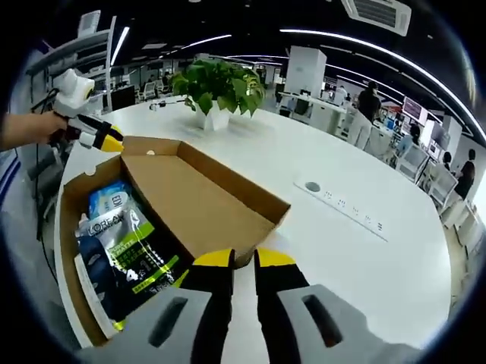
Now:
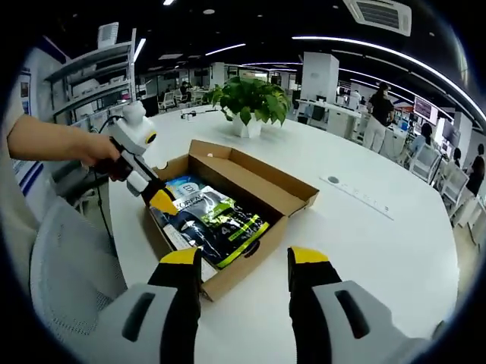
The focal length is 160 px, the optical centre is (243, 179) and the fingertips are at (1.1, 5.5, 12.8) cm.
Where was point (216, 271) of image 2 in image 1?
[116, 330]
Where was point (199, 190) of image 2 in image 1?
[126, 204]
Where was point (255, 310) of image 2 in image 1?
out of view
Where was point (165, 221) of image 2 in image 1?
[77, 248]
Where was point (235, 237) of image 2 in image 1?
[142, 289]
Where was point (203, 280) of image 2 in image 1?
[107, 336]
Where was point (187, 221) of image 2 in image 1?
[93, 254]
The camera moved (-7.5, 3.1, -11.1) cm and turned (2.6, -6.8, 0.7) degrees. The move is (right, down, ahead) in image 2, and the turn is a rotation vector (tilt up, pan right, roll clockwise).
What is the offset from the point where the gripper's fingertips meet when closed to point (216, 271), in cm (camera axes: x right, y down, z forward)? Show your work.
Match in image 1: (116, 330)
Lens distortion: too large to triangulate
Depth by eye ≈ 17.2 cm
Right of the camera ≈ -3.4 cm
Down from the camera ≈ 11.4 cm
Offset = (right, down, depth) - fingertips = (-3.4, 11.4, 17.2) - (1.1, 5.5, 12.8) = (-4.5, 5.9, 4.4) cm
If I closed now, would that point be between the fingertips? no
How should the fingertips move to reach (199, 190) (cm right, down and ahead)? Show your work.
Match in image 1: (126, 204)
Lens distortion: too large to triangulate
Depth by eye ≈ 35.0 cm
Right of the camera ≈ -10.0 cm
Down from the camera ≈ 2.6 cm
Offset = (right, down, depth) - fingertips = (-10.0, 2.6, 35.0) - (1.1, 5.5, 12.8) = (-11.1, -2.9, 22.2) cm
If I closed now, would that point be between the fingertips? no
